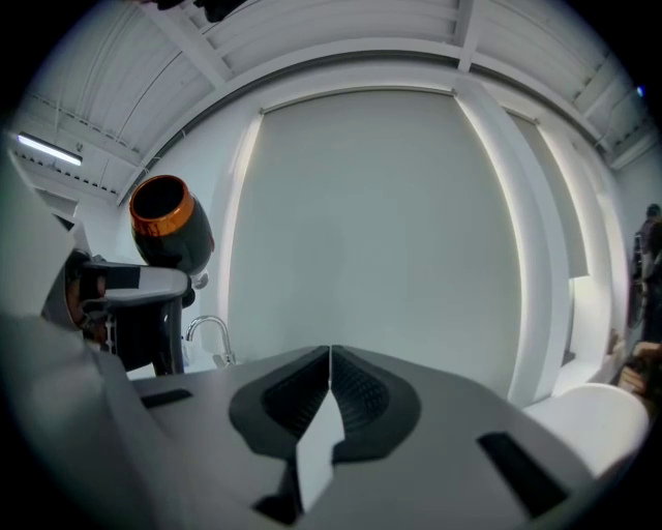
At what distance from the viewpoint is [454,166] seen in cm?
56.4

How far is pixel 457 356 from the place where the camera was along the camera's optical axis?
0.48m

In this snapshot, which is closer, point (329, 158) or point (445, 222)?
point (445, 222)

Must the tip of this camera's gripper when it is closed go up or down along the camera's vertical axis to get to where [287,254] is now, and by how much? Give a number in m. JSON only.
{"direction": "up", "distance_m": 0.103}

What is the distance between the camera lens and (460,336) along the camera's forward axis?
0.49 metres

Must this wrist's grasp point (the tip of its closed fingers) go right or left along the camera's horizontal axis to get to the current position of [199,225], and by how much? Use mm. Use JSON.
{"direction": "left", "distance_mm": 96}

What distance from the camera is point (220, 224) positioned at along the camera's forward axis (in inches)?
27.28

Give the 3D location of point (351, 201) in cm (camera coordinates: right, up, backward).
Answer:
(8.1, 27.6, -64.0)

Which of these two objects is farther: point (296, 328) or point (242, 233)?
point (242, 233)

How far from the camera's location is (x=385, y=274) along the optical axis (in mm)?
579

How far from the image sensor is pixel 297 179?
0.71 metres

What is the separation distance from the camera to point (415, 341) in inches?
20.80

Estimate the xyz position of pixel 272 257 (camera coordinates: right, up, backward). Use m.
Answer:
(-0.271, 0.038, -0.681)

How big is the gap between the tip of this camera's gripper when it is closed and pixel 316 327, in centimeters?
53.9

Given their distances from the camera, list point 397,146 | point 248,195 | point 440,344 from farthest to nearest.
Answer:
point 248,195, point 397,146, point 440,344

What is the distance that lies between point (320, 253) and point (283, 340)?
407mm

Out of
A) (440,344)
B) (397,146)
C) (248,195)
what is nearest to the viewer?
(440,344)

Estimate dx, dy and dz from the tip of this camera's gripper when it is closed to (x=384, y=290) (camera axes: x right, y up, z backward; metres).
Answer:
(0.205, -0.042, -0.467)

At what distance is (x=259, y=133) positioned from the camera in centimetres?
84.7

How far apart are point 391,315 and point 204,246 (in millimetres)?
594

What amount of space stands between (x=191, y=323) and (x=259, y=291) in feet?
1.09

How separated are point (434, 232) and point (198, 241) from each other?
702mm

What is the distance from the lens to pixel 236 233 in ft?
2.46

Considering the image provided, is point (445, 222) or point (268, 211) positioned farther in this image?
point (268, 211)

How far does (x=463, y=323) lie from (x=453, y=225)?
405 mm

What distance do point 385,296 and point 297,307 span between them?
35.7 cm

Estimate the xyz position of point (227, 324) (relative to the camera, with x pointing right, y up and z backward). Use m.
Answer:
(-0.544, -0.305, -0.692)
